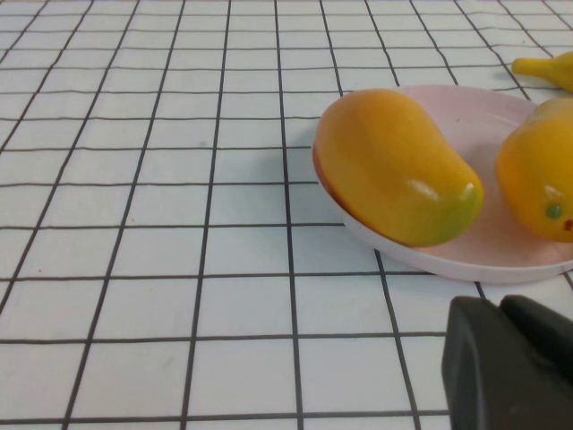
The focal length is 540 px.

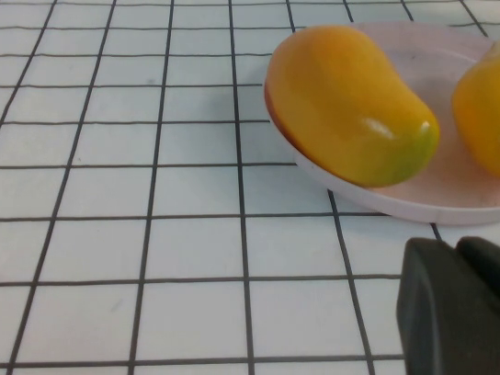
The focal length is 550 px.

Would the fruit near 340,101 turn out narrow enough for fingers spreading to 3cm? No.
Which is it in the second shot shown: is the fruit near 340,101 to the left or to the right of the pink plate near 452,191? Left.
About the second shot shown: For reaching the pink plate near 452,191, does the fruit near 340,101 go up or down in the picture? Down.
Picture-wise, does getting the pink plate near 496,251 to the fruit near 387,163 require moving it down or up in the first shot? Up.
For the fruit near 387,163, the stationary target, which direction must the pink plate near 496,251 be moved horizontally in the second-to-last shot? Left.
